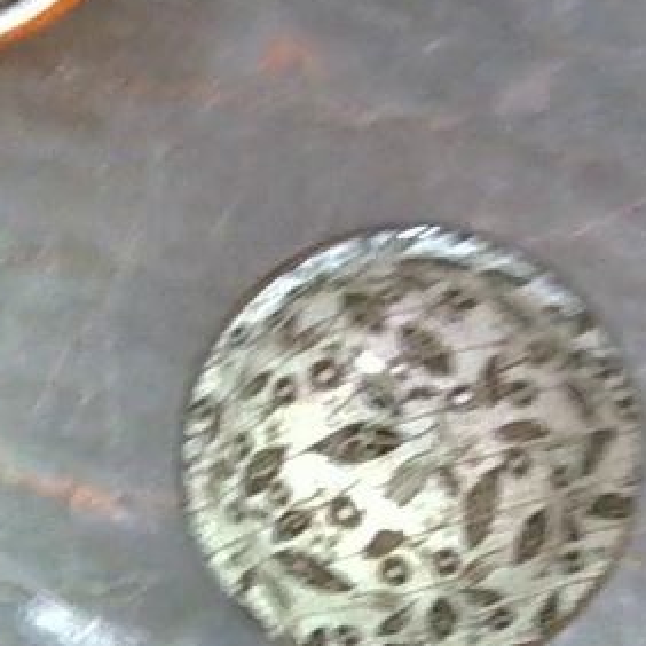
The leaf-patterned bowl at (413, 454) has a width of one hundred eighteen millimetres.
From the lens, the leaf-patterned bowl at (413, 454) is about two hundred eighty-four millimetres away.
